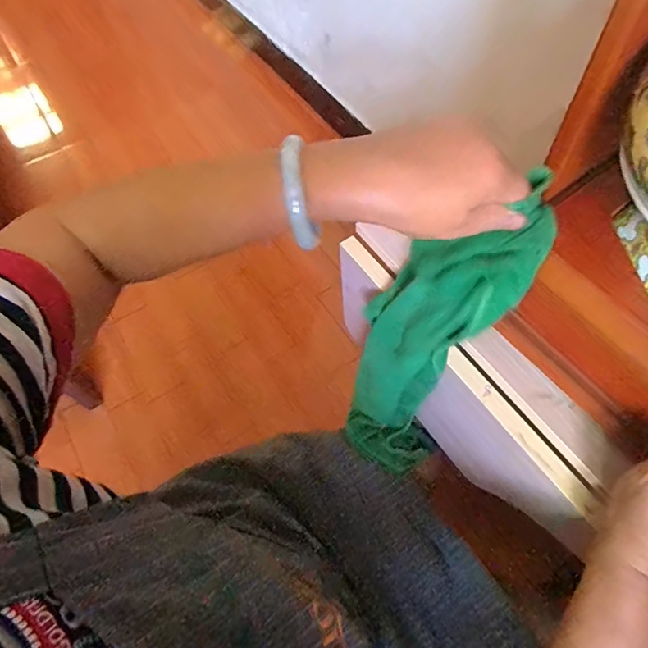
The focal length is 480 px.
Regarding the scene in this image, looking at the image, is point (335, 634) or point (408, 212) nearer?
point (408, 212)

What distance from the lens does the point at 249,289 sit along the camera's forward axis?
4.453 feet

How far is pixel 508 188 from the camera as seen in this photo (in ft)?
1.038

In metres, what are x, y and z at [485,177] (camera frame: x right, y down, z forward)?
(0.103, -0.094, 0.305)

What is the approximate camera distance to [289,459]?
1.990 ft

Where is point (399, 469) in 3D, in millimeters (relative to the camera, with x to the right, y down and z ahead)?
(103, 198, 647)

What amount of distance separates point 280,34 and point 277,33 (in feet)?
0.112

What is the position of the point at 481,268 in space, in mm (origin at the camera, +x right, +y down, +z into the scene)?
(119, -42, 360)

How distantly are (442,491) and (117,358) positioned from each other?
0.933m

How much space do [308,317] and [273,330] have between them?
0.339ft

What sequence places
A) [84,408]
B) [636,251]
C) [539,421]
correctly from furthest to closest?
1. [84,408]
2. [539,421]
3. [636,251]

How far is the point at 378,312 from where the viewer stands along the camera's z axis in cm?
48.0

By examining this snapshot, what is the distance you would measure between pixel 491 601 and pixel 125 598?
45.4 centimetres

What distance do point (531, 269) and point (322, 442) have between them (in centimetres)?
38.1

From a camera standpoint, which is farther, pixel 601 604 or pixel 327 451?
pixel 327 451

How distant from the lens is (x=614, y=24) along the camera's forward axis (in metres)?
0.273

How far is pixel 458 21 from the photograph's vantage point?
3.976 feet

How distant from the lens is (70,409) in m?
1.164

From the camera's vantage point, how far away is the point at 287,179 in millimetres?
294

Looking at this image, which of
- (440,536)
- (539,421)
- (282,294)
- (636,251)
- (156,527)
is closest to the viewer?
(156,527)

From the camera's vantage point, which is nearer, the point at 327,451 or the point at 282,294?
the point at 327,451

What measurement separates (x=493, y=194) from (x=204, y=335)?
107.7 cm

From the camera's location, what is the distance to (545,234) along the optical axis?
340mm
